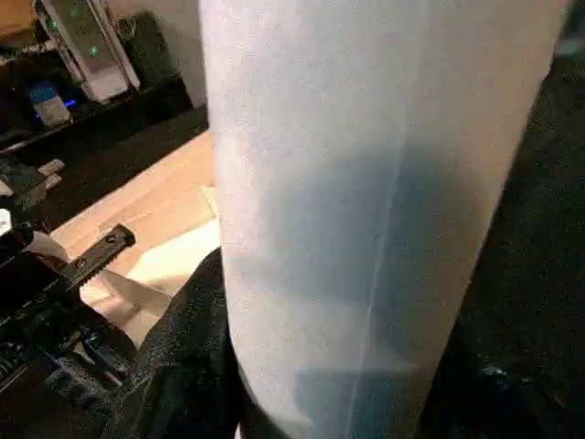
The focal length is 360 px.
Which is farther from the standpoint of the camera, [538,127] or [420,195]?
[538,127]

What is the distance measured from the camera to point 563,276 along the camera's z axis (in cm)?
19.7

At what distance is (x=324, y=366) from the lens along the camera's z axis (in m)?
0.06

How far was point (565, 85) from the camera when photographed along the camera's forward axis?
1.395ft

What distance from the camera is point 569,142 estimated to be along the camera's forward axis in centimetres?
31.7

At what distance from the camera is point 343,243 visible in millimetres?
48

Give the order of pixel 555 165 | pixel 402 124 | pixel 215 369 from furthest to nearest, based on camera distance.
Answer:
pixel 555 165 → pixel 215 369 → pixel 402 124

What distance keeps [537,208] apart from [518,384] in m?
0.23

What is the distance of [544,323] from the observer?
0.584ft

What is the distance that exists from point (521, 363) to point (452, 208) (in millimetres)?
41

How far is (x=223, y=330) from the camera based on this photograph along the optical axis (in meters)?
0.07

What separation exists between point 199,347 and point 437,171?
0.05m

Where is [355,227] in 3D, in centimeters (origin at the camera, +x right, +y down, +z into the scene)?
(0.8, 0.0, 4.7)

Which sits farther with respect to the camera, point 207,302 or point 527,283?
point 527,283

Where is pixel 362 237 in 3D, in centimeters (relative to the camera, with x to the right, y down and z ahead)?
(0.9, 0.2, 4.8)

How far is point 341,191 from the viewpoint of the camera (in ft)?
0.15
